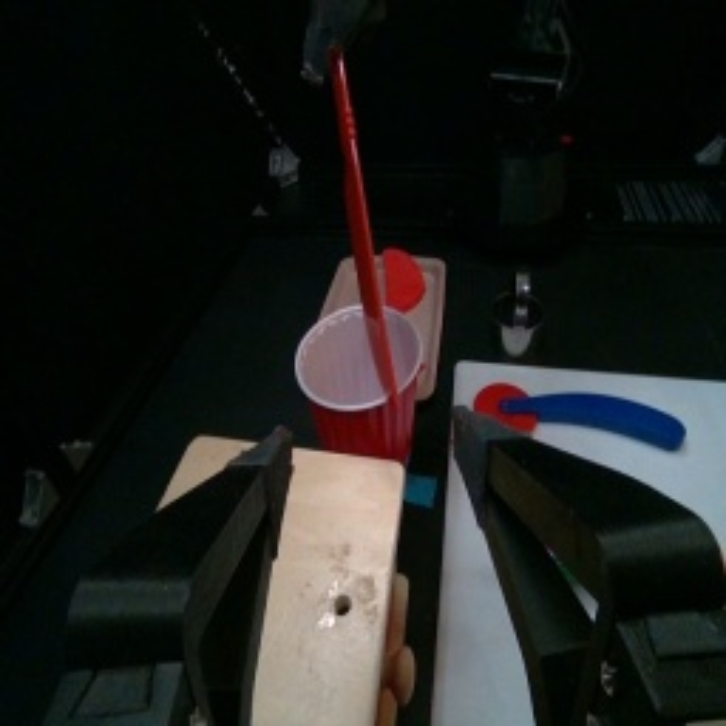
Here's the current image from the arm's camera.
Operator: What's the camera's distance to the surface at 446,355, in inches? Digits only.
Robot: 20.5
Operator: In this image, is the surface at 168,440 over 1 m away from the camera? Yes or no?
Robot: No.
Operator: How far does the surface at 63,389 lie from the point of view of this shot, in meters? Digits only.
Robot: 0.433
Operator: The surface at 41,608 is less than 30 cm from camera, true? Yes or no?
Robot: No.
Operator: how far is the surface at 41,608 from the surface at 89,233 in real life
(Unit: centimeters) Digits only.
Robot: 27.0
